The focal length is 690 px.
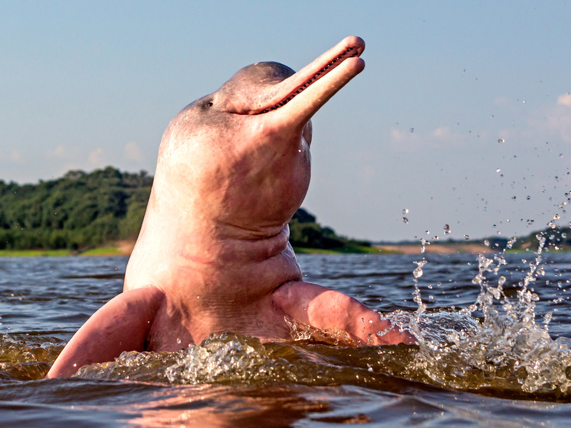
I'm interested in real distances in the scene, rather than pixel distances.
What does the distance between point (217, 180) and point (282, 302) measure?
929 millimetres

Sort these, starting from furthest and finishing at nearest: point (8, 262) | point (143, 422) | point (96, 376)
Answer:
point (8, 262)
point (96, 376)
point (143, 422)

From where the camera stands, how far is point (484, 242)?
4736 mm

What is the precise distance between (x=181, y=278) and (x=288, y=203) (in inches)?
31.4

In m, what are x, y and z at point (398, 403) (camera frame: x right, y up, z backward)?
(0.51, -0.86, -3.14)

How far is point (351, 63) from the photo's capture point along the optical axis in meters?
3.42

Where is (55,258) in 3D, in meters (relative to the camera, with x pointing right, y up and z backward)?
(-16.17, -3.15, -47.83)

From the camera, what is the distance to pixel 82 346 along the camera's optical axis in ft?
12.3

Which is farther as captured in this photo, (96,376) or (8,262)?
(8,262)

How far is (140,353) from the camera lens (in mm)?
3837

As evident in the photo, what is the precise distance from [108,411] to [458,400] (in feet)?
5.33

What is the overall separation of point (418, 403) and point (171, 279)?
1712 millimetres

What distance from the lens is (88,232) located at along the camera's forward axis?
2840 inches

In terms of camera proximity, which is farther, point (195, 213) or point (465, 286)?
point (465, 286)

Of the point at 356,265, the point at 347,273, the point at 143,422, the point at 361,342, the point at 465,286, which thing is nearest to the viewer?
the point at 143,422

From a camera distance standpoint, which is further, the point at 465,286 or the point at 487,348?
the point at 465,286

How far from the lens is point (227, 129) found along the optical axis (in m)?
3.93

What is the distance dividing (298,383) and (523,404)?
3.47ft

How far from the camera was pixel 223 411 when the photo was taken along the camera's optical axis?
2859 mm

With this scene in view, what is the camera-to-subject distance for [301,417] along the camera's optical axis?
2.80m

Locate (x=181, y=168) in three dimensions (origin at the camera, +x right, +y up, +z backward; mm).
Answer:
(-621, 270, -4070)

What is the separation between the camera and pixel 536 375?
3.78 meters

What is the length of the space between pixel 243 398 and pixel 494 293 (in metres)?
2.14
